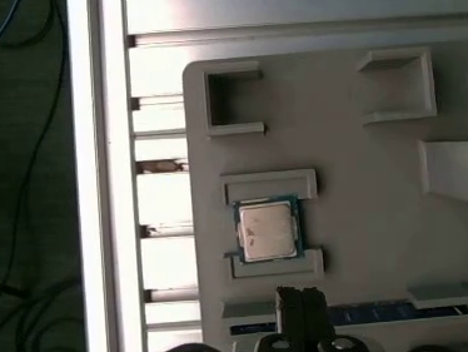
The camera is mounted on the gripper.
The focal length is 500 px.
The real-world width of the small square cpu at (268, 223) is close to 4 cm.
